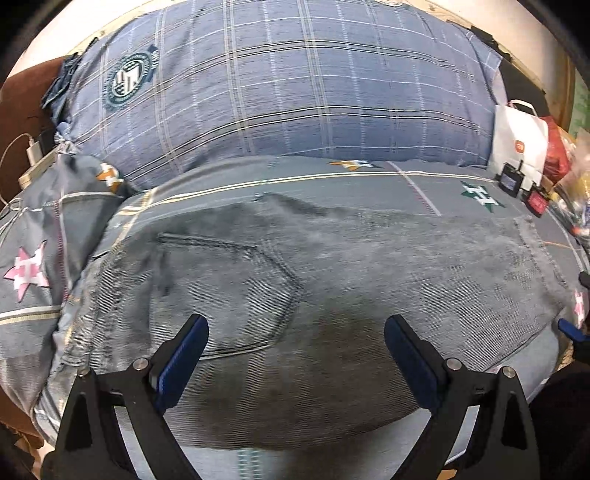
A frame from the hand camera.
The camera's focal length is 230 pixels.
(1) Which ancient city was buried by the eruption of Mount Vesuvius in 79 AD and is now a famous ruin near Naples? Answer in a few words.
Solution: Pompeii
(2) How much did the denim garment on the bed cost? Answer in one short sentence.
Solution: I can't tell what it cost from the photo.
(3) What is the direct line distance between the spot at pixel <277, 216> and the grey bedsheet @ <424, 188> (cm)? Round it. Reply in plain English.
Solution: Straight-line distance, the spot at pixel <277, 216> to the grey bedsheet @ <424, 188>: 24 cm.
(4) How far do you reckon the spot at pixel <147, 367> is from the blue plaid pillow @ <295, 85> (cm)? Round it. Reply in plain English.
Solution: A straight line from the spot at pixel <147, 367> to the blue plaid pillow @ <295, 85> would be 46 cm long.
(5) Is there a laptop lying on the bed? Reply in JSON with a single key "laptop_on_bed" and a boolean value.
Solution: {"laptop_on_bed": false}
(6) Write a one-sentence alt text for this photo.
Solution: Two black gripper fingers reach toward a grey denim garment spread on a star-patterned bed in front of a blue plaid pillow.
